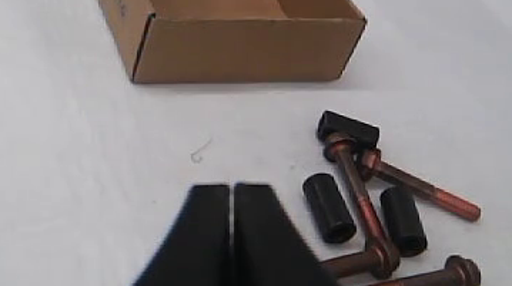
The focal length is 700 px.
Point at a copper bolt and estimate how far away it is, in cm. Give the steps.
Position in the image: (372, 167)
Endpoints: (359, 160), (478, 206)
Size in the image = √((478 - 359)² + (206 - 160)²) = 128 px
Actual size ≈ 7.1 cm
Distance = focal length × actual size / size in the image = 700 × 7.1 / 128 = 38.8 cm
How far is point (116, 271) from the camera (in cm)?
29.8
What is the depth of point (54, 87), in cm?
38.1
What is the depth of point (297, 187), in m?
0.374
